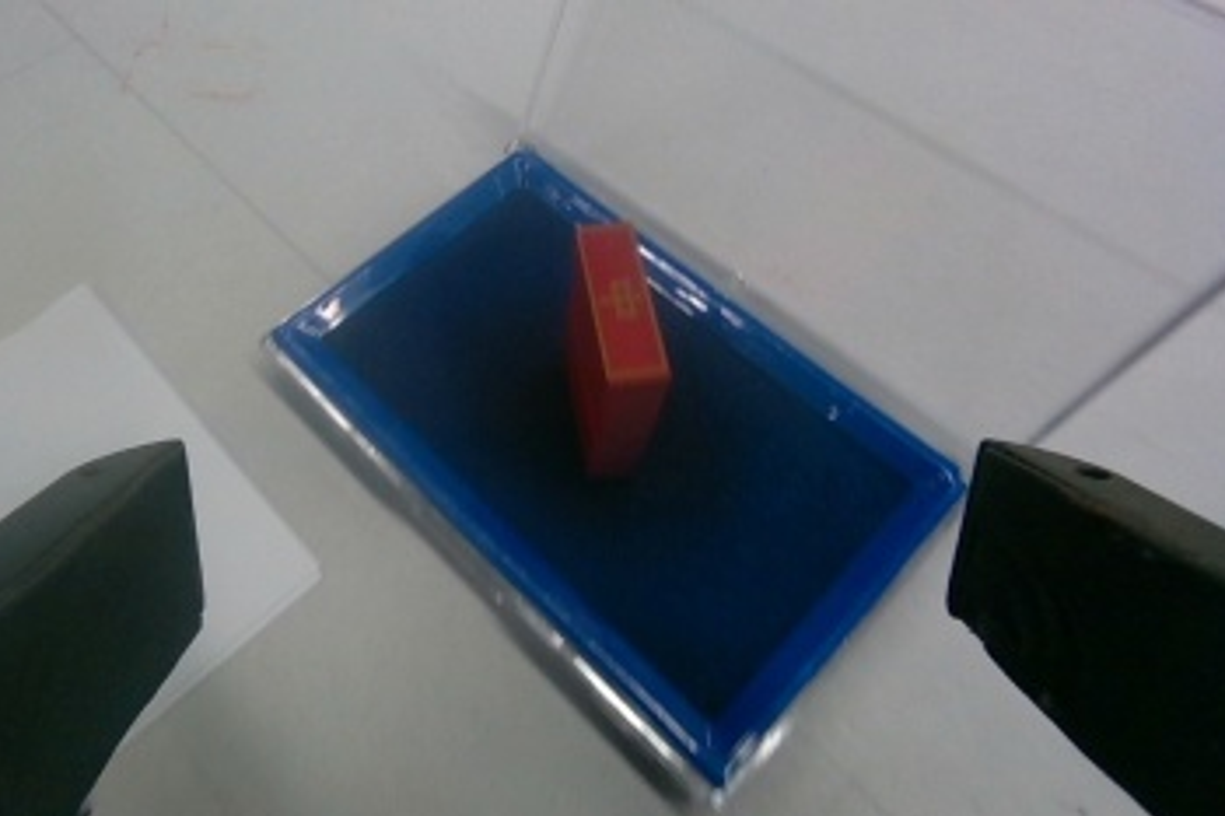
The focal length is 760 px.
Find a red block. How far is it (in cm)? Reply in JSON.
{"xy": [614, 341], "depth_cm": 12.5}
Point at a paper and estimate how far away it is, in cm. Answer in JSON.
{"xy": [64, 397], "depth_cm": 18.8}
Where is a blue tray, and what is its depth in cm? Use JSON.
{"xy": [701, 569], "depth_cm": 15.0}
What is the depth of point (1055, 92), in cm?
22.4
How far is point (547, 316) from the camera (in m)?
0.177
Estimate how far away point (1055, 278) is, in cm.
19.6
